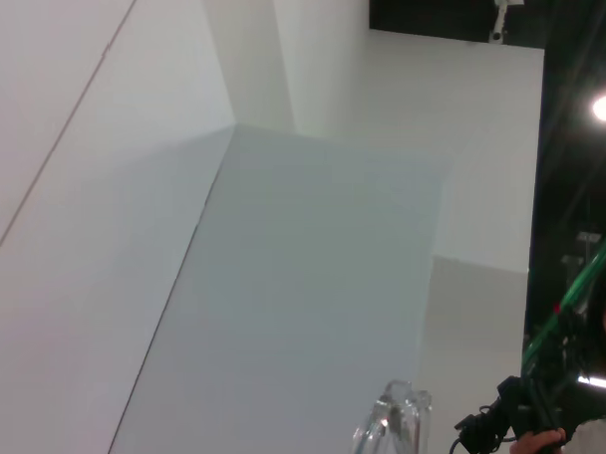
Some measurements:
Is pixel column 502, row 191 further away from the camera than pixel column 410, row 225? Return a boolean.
True
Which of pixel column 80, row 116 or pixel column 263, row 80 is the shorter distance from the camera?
pixel column 80, row 116
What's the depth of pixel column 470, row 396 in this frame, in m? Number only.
1.77
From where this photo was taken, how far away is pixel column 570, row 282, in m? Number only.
4.92
